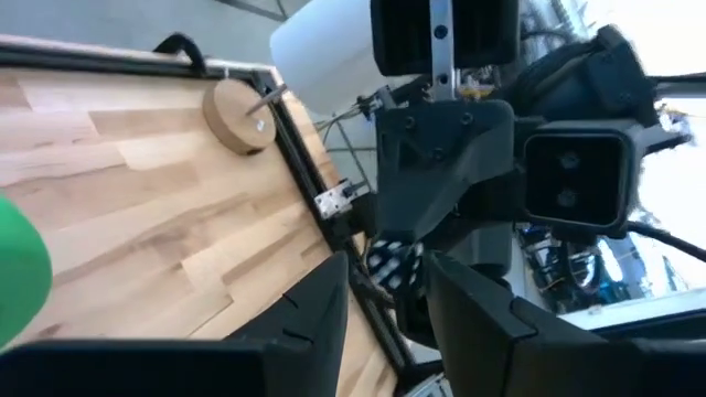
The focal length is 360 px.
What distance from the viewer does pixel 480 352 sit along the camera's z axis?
0.07 meters

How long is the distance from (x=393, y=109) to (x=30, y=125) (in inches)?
17.25

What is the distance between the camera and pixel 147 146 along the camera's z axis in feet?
1.62

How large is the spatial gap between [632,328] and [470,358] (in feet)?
2.27

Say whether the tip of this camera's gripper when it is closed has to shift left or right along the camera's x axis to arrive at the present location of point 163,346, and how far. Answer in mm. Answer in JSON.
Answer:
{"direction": "left", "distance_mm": 29}

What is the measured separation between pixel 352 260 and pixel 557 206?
642mm

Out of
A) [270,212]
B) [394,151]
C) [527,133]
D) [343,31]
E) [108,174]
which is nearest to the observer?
[394,151]

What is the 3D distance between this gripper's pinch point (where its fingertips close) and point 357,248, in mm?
711

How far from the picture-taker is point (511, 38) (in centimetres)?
15.9

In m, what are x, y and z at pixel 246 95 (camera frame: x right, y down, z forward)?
(-0.209, -0.203, 0.679)

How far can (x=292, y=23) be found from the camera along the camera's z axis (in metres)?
0.52

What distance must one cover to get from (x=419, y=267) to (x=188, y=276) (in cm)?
44.4

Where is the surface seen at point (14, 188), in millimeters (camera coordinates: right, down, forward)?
(-341, -14, 354)

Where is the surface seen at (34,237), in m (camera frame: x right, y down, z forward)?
(-0.156, 0.017, 0.172)

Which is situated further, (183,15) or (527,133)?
(183,15)

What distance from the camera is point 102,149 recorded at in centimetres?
44.1

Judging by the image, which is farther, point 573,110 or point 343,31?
point 343,31

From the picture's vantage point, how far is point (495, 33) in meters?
0.16

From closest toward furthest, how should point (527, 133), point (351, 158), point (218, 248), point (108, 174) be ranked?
point (527, 133) → point (108, 174) → point (218, 248) → point (351, 158)

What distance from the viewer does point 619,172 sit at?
0.16m

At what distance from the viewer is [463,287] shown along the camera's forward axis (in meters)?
0.08

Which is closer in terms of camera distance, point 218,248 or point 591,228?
point 591,228

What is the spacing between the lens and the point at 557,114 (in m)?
0.21

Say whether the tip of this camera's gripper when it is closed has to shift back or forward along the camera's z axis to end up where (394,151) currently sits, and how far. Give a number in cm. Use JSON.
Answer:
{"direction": "forward", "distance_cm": 4.2}

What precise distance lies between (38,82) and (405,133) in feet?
1.57

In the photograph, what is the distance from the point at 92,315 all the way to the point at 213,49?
209.3 cm

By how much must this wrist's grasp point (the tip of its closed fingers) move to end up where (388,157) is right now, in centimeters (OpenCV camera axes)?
(0.3, -3.8, 3.8)
